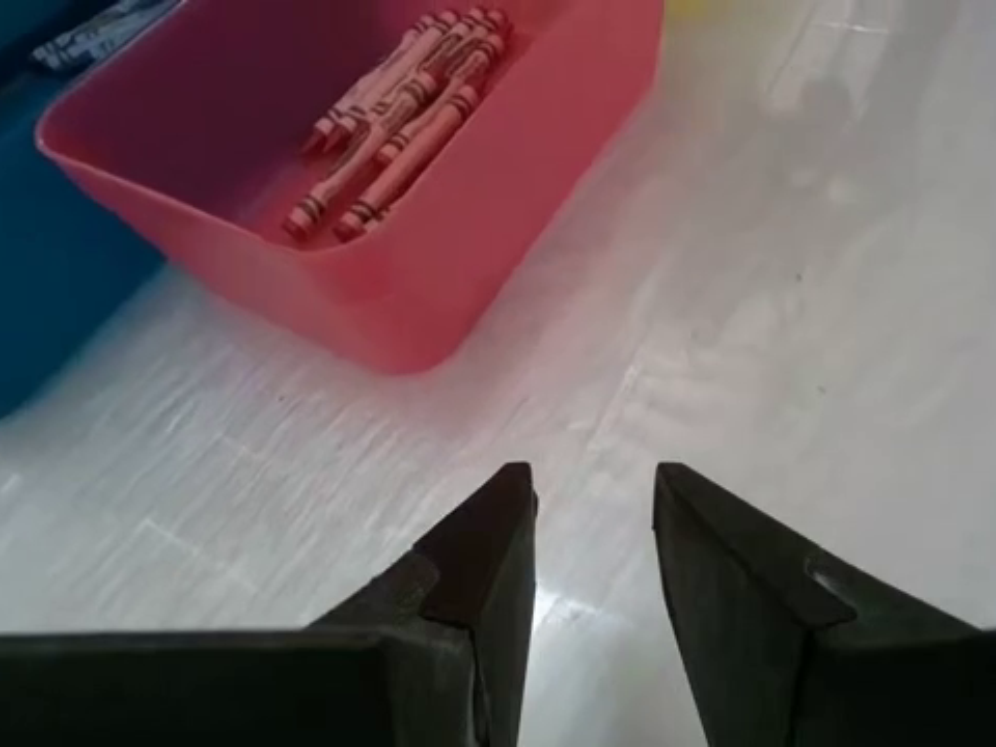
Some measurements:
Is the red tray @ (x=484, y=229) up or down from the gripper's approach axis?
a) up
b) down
a) up
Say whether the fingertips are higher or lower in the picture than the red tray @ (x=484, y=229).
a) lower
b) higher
a) lower
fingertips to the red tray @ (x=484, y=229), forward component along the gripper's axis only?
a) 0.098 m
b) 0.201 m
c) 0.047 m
a) 0.098 m
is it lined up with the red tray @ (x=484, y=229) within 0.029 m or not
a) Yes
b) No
b) No
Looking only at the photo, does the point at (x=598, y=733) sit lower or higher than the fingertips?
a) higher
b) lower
b) lower
